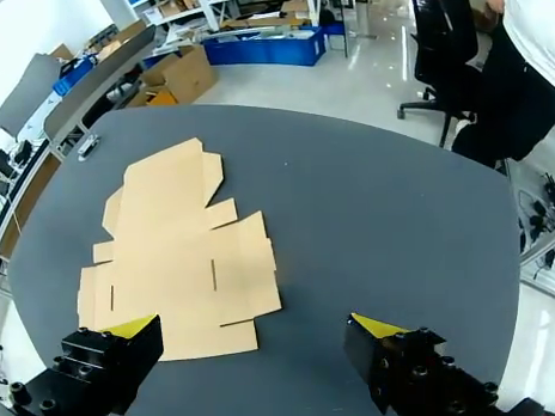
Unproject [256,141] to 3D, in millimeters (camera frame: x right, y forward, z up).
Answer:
(-36, 443, 120)

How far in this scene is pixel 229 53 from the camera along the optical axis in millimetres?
2110

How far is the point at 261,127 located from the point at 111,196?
34.3 cm

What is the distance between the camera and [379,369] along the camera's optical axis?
2.81 inches

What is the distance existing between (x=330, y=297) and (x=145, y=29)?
8.140 feet

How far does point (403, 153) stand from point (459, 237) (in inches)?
6.34

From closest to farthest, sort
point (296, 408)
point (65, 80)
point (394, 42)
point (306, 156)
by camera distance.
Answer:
point (296, 408)
point (306, 156)
point (65, 80)
point (394, 42)

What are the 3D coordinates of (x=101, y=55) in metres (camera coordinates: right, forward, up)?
(-1.616, 1.639, 1.530)

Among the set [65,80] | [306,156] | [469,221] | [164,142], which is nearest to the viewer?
[469,221]

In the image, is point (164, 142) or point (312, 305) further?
point (164, 142)

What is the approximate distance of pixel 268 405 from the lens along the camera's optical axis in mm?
222

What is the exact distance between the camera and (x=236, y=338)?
0.889 ft

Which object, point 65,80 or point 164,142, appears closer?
point 164,142

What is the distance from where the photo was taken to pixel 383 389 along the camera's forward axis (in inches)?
2.58

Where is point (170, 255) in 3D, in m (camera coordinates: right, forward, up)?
(-0.161, 0.351, -0.069)

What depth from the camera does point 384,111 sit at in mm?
1491

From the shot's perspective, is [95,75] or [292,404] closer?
[292,404]

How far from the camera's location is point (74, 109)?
1326 mm

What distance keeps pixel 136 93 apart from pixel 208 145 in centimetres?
203.2

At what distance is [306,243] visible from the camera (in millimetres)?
323

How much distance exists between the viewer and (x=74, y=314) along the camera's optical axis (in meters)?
0.322

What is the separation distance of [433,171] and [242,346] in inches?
14.79

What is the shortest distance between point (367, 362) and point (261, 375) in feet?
0.707
